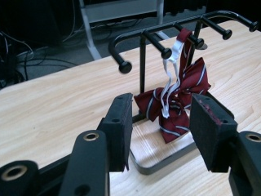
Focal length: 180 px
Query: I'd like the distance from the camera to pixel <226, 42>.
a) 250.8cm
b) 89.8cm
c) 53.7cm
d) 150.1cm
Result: c)
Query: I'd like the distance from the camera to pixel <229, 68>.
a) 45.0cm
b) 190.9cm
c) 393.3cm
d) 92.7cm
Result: a)
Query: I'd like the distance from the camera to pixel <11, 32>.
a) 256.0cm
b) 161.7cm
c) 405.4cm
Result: b)
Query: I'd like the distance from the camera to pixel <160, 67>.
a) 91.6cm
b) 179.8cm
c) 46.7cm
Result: c)
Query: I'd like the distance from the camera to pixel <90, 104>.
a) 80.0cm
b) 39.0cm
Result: b)
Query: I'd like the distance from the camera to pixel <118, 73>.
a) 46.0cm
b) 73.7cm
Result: a)
